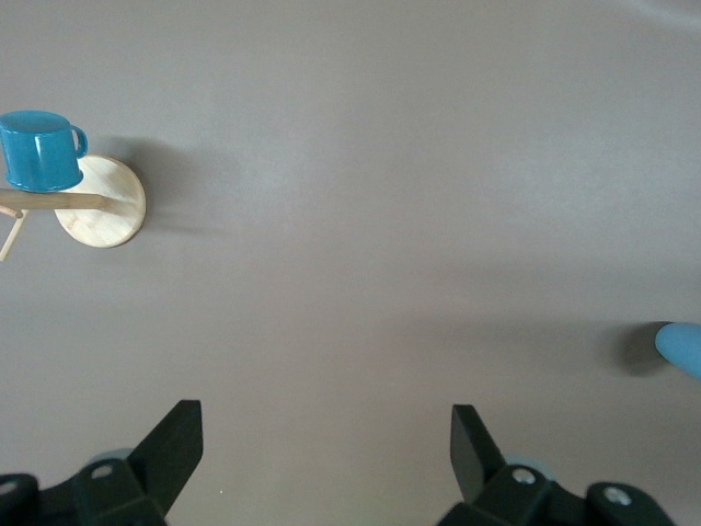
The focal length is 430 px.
Input: Range to the point at (x=283, y=407)?
Options: 1355 mm | 652 mm
Output: 652 mm
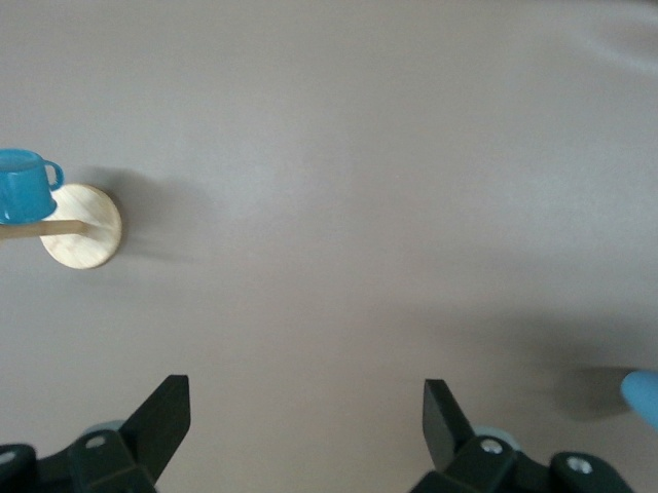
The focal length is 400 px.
Input: Range to the point at (x=153, y=58)?
Options: 581 mm | 1096 mm
Output: 581 mm
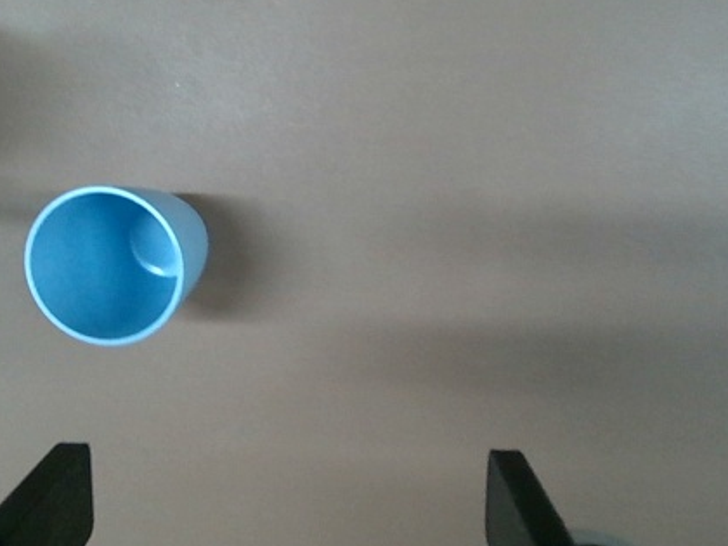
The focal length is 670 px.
Input: Range to the point at (x=78, y=26)?
Options: 230 mm | 134 mm | 78 mm | 397 mm
Output: 397 mm
